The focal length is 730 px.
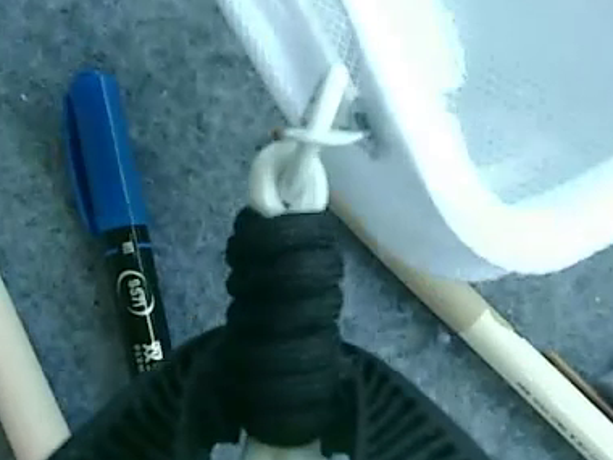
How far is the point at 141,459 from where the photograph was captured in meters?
0.10

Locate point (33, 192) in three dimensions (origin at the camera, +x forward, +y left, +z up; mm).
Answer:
(179, 67, 9)

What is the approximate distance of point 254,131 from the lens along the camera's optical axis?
0.19m

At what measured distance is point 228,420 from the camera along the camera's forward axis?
115 millimetres

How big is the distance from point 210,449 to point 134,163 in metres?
0.09

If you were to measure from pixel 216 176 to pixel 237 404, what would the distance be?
0.08 m

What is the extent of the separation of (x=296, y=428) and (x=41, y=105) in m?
0.12

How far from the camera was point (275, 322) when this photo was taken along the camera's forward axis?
11.1 centimetres

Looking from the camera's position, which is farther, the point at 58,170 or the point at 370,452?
the point at 58,170

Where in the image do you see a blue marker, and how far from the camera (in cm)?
(115, 217), 17.0 cm

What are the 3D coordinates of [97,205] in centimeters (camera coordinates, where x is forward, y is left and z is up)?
(17.1, 4.9, 0.6)

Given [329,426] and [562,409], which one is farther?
[562,409]

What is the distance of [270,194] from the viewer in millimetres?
114

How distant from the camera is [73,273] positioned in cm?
17.7

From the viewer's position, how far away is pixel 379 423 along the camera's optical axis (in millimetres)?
105

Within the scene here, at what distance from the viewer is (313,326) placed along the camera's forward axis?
11.1cm

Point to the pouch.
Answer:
[591, 23]

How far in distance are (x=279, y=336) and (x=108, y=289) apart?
0.08 meters
